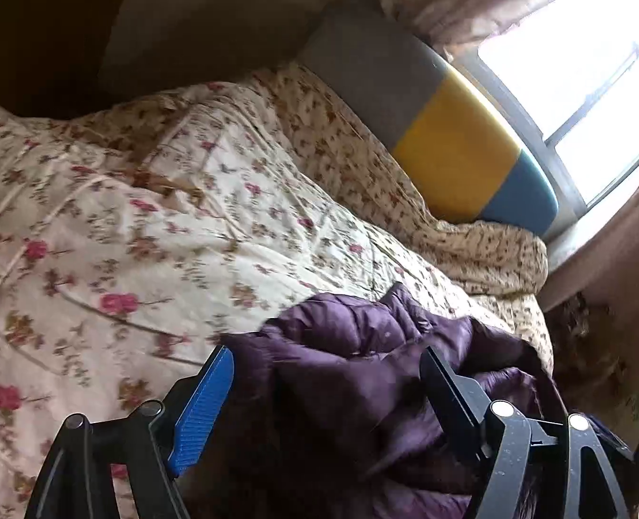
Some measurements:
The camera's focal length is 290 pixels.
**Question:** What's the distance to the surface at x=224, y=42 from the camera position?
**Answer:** 0.631 m

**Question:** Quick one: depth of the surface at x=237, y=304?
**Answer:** 0.232 m

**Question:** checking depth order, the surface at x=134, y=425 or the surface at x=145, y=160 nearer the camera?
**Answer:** the surface at x=134, y=425

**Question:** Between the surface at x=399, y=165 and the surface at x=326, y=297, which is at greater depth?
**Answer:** the surface at x=399, y=165

